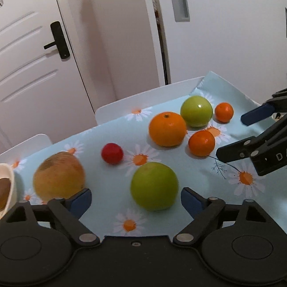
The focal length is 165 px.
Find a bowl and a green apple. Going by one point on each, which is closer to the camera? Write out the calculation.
Bowl: pixel (12, 176), depth ≈ 22.3 cm
Green apple: pixel (154, 186), depth ≈ 16.2 cm
Depths: 16.2 < 22.3
Closer to the camera: green apple
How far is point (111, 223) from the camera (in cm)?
18.3
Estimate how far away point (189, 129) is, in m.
0.28
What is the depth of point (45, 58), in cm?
83.8
